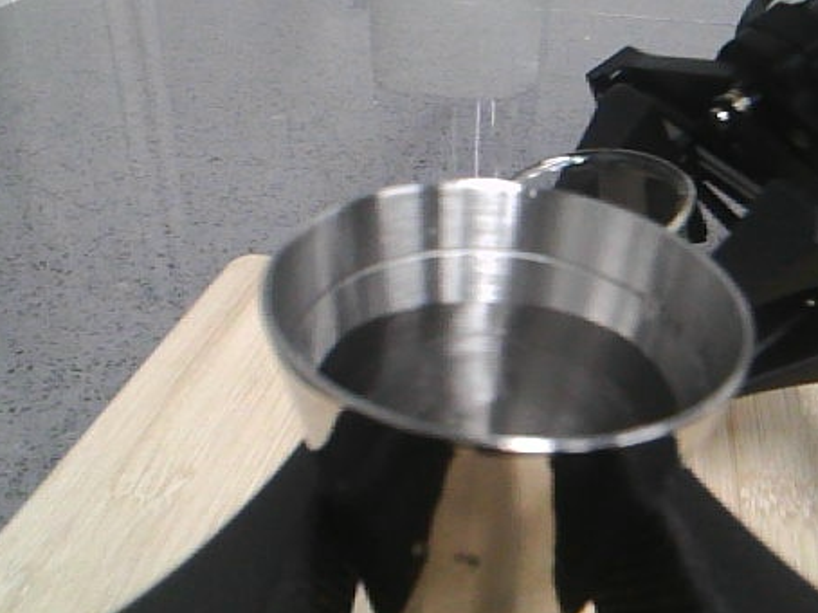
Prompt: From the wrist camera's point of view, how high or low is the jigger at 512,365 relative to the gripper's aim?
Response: 0.7 inches up

